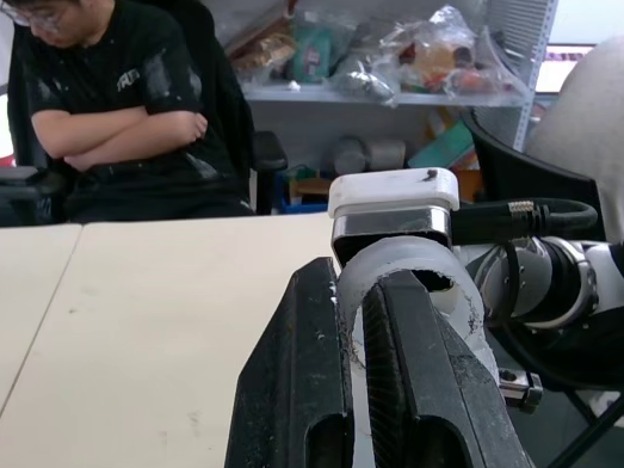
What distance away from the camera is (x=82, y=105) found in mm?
993

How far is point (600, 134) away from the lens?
2.792ft

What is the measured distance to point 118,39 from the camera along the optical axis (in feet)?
3.145

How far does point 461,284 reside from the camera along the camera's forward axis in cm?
10.6

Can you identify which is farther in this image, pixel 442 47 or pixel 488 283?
pixel 442 47

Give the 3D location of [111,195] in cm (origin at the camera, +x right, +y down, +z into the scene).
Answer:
(-43.4, -8.4, 100.6)

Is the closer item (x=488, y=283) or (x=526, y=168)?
(x=488, y=283)

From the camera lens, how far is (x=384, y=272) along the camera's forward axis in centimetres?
9.7

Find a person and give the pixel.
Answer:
[110, 103]

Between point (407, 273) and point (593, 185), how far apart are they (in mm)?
838

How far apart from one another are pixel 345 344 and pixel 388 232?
0.239 ft

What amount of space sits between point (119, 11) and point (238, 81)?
1.248 ft

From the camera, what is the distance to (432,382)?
0.064 metres

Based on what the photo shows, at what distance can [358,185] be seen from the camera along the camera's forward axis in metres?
0.152

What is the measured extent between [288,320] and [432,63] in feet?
5.007

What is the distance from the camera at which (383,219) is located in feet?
0.473

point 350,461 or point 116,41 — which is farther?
point 116,41

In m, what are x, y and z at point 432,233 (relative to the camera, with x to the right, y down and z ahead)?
(0.035, 0.000, 0.139)
